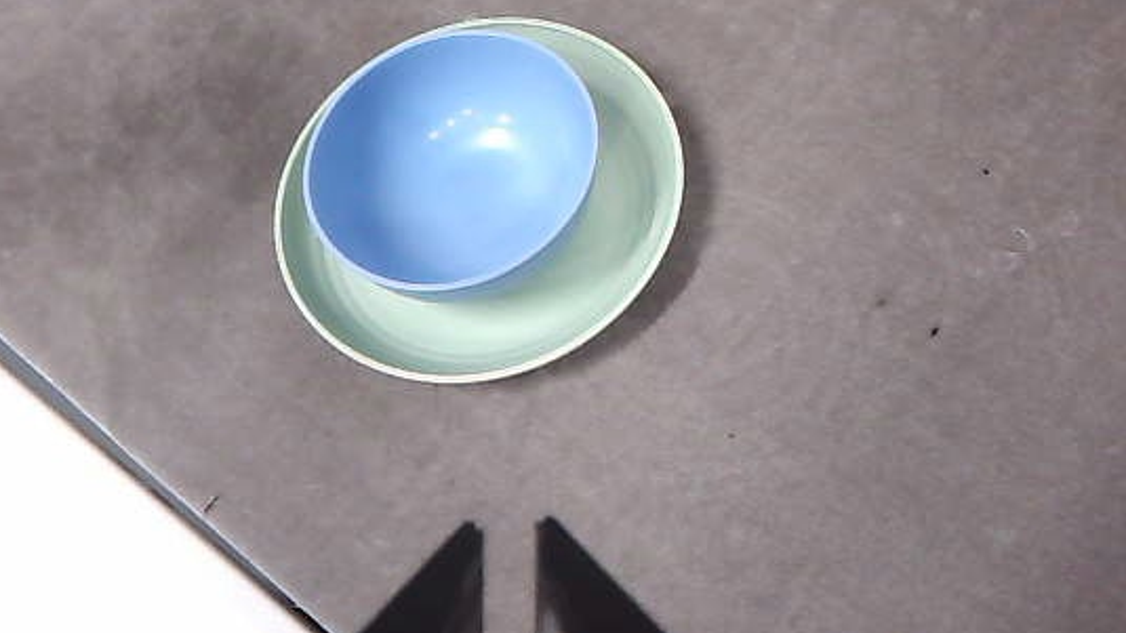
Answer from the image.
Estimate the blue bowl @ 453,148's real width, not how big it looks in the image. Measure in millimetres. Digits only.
133
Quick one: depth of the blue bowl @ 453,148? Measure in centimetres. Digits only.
46.9
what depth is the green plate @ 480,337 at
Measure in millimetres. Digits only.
434
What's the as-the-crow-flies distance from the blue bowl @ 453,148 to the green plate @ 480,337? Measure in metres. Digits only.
0.101
